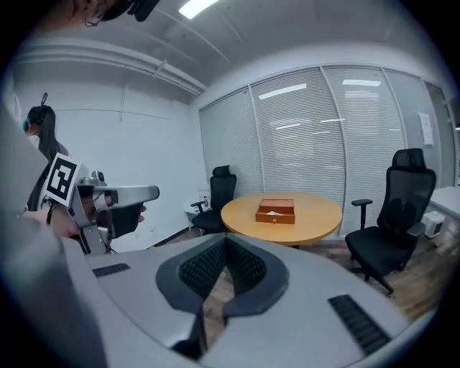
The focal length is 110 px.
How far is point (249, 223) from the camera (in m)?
0.68
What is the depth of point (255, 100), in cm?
140.1
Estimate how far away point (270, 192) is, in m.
1.36
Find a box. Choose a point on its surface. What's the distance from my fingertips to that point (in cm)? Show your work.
Where the fingertips would meet: pixel (223, 232), depth ≈ 10.7 cm
Box: pixel (283, 207), depth ≈ 69.9 cm
Ahead = object depth - fingertip depth = 69.9 - 10.7 = 59.2 cm
Right of the fingertips ≈ 37.8 cm
Down from the fingertips ≈ 12.8 cm
Distance = √(ahead² + right² + down²) = √(59.2² + 37.8² + 12.8²) = 71.4 cm
